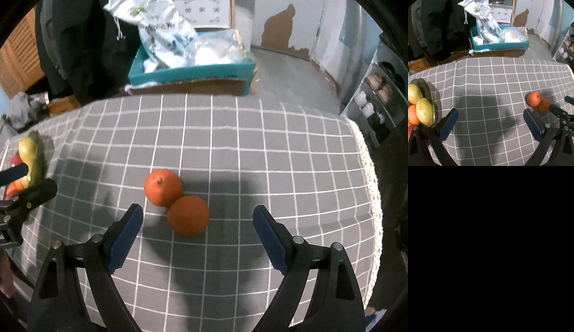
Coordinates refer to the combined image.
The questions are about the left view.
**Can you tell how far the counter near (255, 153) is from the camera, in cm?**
roughly 21.6cm

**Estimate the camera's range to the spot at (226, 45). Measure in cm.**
roughly 34.5cm

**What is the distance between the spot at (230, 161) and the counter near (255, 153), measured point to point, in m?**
roughly 0.039m

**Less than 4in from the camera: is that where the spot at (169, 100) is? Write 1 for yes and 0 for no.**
0

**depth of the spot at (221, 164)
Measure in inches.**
roughly 8.4in

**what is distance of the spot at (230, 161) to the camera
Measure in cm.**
roughly 21.5cm

